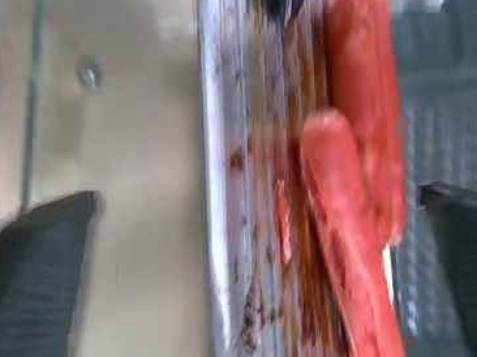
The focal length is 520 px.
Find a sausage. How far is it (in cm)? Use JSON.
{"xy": [329, 158], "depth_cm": 15.1}
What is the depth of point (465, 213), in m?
0.08
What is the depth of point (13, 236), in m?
0.07
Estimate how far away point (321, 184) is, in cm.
15.2
